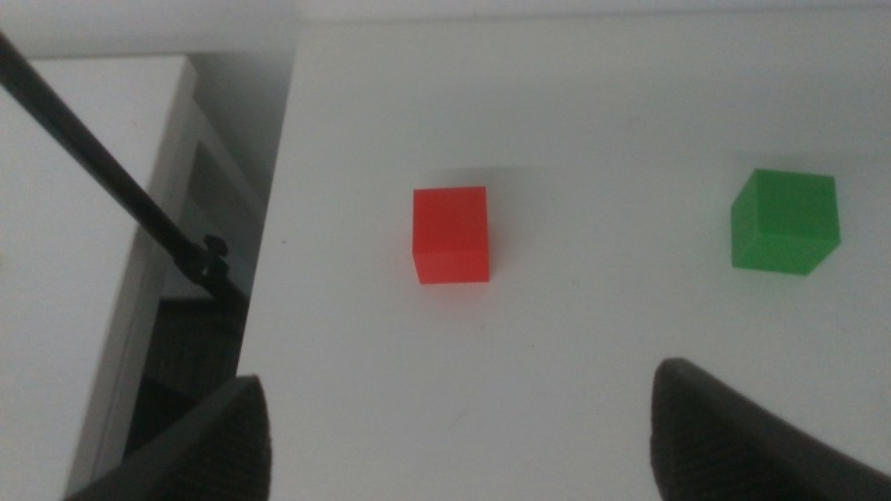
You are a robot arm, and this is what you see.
Question: Shifting the gripper to the camera's left: is that moving closer to the green cube near (x=784, y=213)?
Answer: No.

Question: Is this statement false or true: the black pole near (x=199, y=262) is not to the right of the red cube near (x=450, y=238)?
Answer: True.

Question: If a robot asked for the item further left, in the camera's view, chose wrongly, which did it take, the red cube near (x=450, y=238) or the green cube near (x=784, y=213)?
Answer: The green cube.

